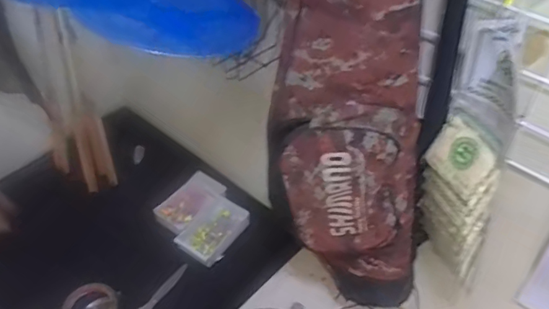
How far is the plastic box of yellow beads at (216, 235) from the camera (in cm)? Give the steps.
Opposite edges: (234, 203), (191, 256)
Real size ≈ 14.2 cm
Size in pixels = √((234 − 191)² + (256 − 203)²) = 68 px
Focal length ≈ 490 px
Distance from the camera = focal length × real size / size in pixels = 490 × 14.2 / 68 = 102.3 cm
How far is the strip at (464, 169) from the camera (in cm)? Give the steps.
Opposite edges: (516, 19), (448, 266)
Real size ≈ 29.8 cm
Size in pixels = √((516 − 448)² + (266 − 19)²) = 256 px
Distance from the camera = focal length × real size / size in pixels = 490 × 29.8 / 256 = 57.0 cm
